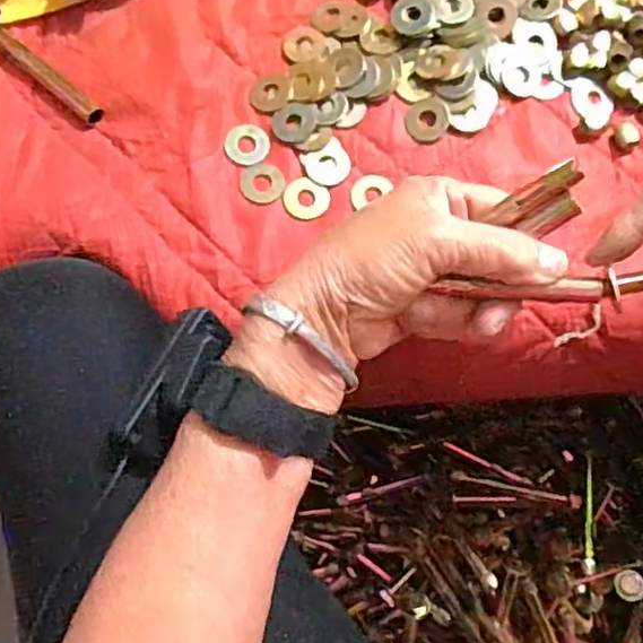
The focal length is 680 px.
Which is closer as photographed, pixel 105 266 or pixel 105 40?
pixel 105 266

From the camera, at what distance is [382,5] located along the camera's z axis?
1.326 ft

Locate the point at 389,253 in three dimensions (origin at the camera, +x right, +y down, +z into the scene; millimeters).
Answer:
(28, -28, 276)

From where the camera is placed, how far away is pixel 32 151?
0.395 metres

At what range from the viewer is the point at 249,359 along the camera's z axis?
11.02 inches

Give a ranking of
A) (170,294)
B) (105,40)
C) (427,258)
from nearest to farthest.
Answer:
(427,258) < (170,294) < (105,40)

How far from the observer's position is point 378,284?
0.915 ft

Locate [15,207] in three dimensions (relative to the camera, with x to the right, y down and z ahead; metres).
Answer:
(-0.167, -0.062, 0.381)

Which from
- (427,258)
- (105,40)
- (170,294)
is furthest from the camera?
(105,40)

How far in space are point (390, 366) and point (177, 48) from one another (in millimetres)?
313

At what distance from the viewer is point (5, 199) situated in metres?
0.383

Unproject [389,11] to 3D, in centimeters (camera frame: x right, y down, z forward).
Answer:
(4.0, -18.3, 40.1)

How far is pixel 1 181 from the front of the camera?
0.387 m

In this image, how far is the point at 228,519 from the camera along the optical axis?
0.277 m

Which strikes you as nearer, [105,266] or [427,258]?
[427,258]

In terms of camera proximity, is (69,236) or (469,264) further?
(69,236)

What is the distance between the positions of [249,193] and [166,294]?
72 mm

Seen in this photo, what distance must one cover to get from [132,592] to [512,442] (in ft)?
1.327

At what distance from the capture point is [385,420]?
59.9 cm

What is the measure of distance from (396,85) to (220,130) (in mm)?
103

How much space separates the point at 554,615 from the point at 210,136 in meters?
0.482

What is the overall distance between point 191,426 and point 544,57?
0.958 ft

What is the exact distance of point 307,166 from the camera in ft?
1.261
